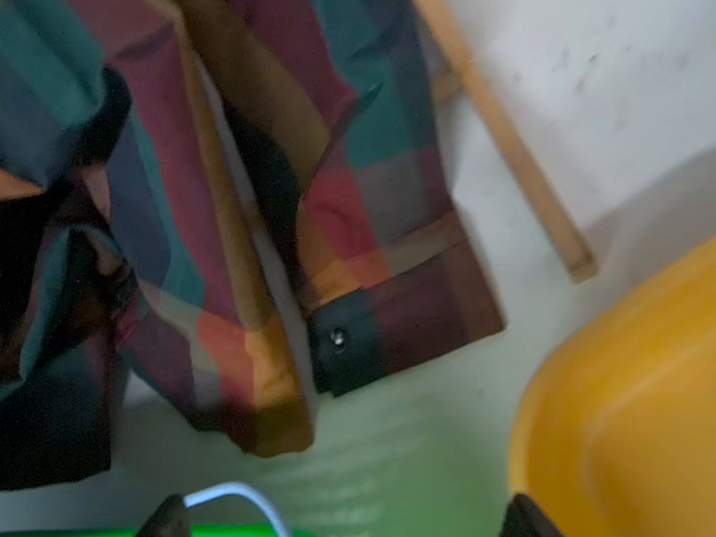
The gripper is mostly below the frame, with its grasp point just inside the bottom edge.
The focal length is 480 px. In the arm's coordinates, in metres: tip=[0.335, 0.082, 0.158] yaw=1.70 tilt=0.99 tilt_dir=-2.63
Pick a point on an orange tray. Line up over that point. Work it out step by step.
Orange tray: pixel (692, 414)
Where the gripper would land: (508, 498)
Gap right in the image ≈ 0.073 m
Gap up in the image ≈ 0.030 m
Image right, in the arm's axes = (cos(yaw), sin(yaw)) = (cos(1.70), sin(1.70)) = (-0.129, 0.992)
Image up, in the arm's axes = (-sin(yaw), cos(yaw)) = (-0.992, -0.129)
Move = gap right * image right + gap up * image up = 0.073 * (-0.129, 0.992) + 0.030 * (-0.992, -0.129) = (-0.039, 0.069) m
Goal = tip + move = (0.335, 0.082) + (-0.039, 0.069) = (0.296, 0.151) m
Length of the move = sqrt((-0.039)^2 + 0.069^2) = 0.079 m
Lined up to begin with (within 0.02 m)? 0.079 >= 0.02, so no
